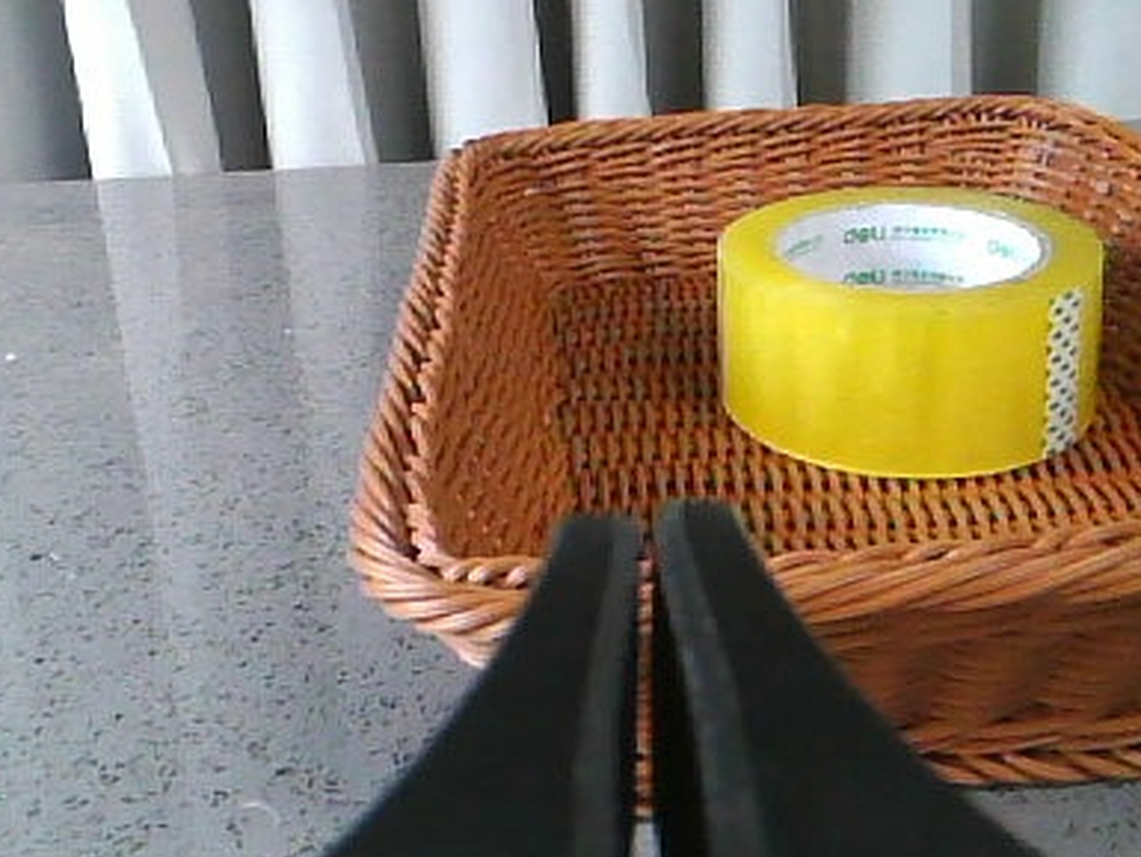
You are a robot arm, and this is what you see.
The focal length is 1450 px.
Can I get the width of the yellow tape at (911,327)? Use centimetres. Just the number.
10.5
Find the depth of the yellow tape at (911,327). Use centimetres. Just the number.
37.9
